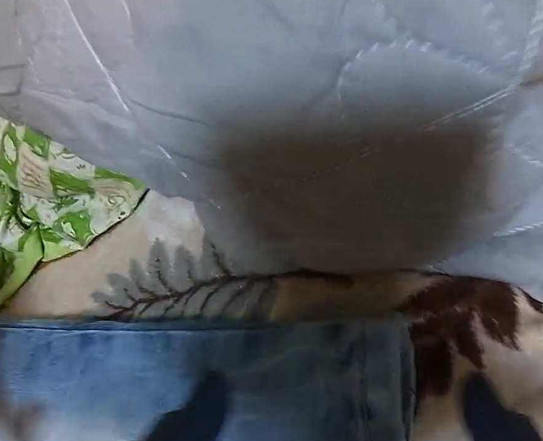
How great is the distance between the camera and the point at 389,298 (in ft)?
0.456

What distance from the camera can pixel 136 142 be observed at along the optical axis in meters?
0.117

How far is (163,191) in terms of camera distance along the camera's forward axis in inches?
5.28

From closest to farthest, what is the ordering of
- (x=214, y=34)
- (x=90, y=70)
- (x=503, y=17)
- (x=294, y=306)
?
(x=503, y=17), (x=214, y=34), (x=90, y=70), (x=294, y=306)

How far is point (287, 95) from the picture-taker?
0.281ft

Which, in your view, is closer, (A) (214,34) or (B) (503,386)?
(A) (214,34)

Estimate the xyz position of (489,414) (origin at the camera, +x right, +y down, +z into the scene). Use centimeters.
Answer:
(5.5, 4.9, 7.7)

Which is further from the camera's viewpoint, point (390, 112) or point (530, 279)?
point (530, 279)

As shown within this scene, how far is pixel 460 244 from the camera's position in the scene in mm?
108

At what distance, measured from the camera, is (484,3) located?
62mm

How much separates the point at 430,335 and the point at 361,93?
0.318ft

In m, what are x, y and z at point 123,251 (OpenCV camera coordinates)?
(-0.096, 0.017, 0.232)

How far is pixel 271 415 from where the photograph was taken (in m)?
0.141

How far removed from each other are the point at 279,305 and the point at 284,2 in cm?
12.1

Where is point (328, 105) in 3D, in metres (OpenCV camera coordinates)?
(0.012, -0.026, 0.083)

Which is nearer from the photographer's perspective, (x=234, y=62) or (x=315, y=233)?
(x=234, y=62)

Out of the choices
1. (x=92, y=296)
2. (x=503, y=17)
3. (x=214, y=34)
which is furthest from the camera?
(x=92, y=296)

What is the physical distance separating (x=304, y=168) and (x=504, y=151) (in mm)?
51

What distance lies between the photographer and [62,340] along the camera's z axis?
0.675ft

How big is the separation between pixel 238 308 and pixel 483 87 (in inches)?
5.53

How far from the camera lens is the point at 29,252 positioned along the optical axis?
27.7 cm

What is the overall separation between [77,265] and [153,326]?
11.2 centimetres
